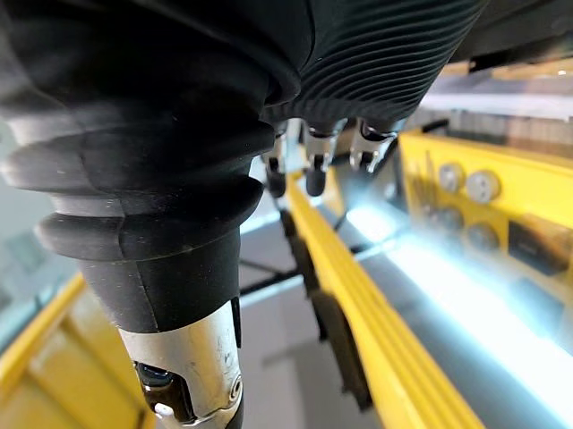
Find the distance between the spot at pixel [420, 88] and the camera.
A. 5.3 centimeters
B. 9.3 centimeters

B.

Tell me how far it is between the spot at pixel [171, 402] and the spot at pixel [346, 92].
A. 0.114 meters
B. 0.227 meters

A.

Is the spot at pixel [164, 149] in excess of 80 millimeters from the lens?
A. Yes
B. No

B.

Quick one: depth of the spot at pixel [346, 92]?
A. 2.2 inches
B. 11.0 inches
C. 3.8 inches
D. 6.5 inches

C.

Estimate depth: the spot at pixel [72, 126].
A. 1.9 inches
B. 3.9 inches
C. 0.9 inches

A.

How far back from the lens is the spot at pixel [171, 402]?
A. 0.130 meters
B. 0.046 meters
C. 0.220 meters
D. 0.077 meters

D.

